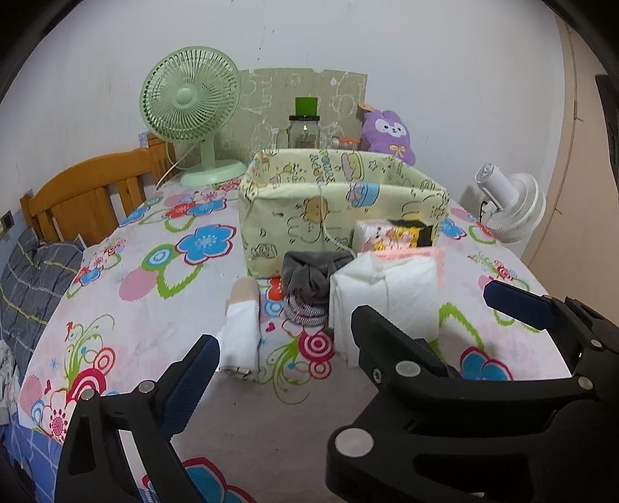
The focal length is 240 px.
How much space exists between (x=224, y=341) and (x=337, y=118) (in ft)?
2.140

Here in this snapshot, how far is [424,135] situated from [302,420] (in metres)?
0.808

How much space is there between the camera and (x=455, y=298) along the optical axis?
0.730ft

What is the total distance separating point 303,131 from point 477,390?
21.80 inches

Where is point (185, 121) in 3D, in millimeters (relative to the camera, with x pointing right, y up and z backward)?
(-245, 290, -347)

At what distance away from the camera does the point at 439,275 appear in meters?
0.196

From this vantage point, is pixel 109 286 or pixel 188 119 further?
pixel 188 119

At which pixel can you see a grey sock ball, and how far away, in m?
[312, 277], 0.174 m

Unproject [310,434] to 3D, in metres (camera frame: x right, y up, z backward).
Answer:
(-0.001, -0.104, -0.126)

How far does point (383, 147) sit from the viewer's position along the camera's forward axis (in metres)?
0.521

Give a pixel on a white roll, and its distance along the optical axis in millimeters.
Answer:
(240, 333), 166 millimeters

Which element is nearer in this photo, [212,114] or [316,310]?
[316,310]

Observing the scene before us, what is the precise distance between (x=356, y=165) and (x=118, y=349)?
36.0 cm

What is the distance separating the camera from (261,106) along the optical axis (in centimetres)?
53.2

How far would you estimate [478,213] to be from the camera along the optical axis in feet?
2.669

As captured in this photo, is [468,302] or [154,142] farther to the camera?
[154,142]

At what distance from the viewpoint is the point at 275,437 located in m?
0.123

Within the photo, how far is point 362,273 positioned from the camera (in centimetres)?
14.7

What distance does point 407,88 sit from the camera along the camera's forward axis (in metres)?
0.515
